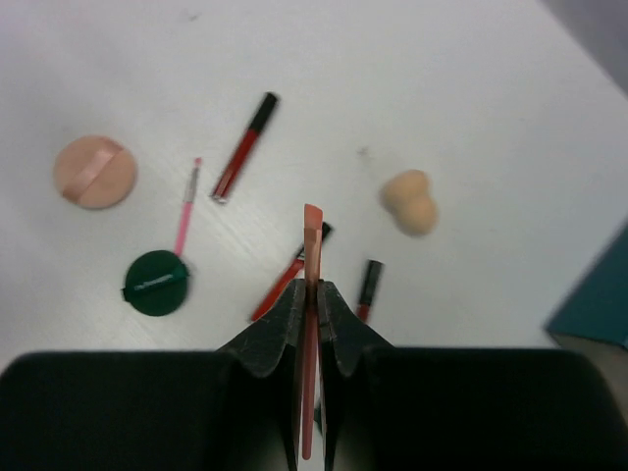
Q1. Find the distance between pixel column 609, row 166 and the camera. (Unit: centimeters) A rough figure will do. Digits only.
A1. 39

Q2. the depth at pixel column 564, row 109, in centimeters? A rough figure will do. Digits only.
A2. 39

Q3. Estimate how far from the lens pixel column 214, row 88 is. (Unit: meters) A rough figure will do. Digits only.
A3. 0.33

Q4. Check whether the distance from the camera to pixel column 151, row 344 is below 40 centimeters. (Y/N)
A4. Y

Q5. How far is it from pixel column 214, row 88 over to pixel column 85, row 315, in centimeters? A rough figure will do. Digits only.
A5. 21

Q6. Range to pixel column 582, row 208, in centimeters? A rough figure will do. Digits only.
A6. 38

